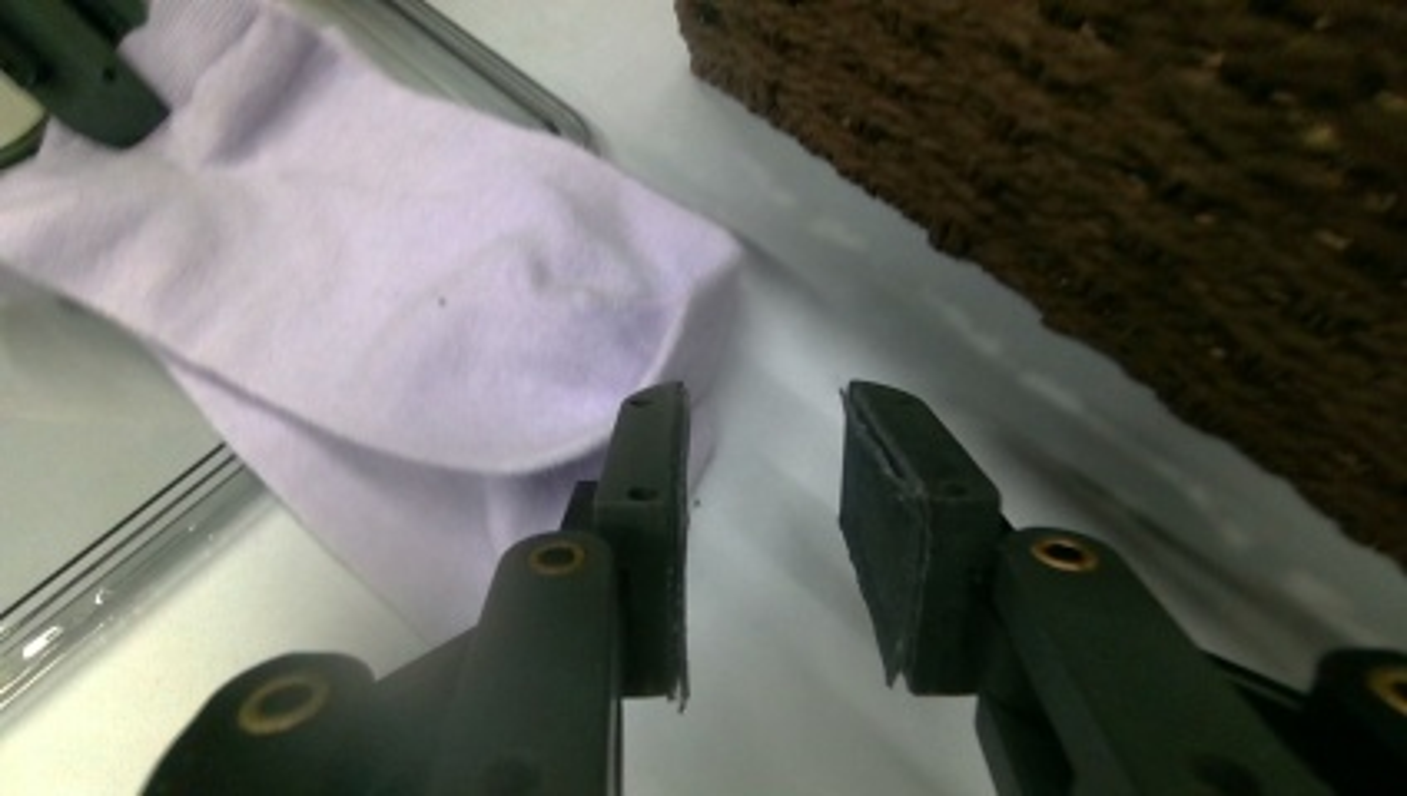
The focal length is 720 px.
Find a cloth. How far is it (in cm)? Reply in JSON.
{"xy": [406, 286], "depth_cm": 14.0}
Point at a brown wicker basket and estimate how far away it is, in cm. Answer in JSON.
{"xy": [1139, 150], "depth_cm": 10.6}
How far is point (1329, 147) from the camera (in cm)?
8.7
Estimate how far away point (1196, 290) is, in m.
0.112
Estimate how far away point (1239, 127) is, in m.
0.094
